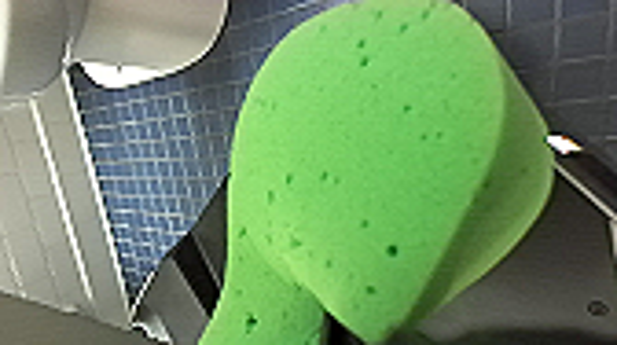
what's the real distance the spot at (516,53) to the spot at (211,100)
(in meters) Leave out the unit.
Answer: 0.559
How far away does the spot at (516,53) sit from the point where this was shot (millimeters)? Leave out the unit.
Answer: 438
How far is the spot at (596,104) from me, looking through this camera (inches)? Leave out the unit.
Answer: 16.1
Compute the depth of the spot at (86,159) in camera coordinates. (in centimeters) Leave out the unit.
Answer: 101.7
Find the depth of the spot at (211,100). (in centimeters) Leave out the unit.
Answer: 70.3
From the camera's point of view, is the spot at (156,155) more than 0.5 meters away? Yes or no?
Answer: Yes.
